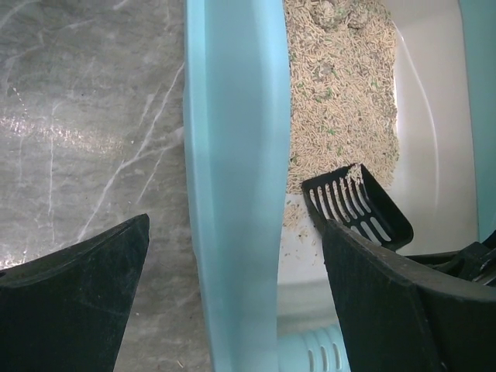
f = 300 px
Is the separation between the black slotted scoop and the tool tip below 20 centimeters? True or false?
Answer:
false
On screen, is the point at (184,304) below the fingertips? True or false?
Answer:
true
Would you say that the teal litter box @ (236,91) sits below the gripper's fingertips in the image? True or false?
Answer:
false
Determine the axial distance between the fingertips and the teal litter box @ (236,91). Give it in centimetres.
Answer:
approx. 9.0 centimeters
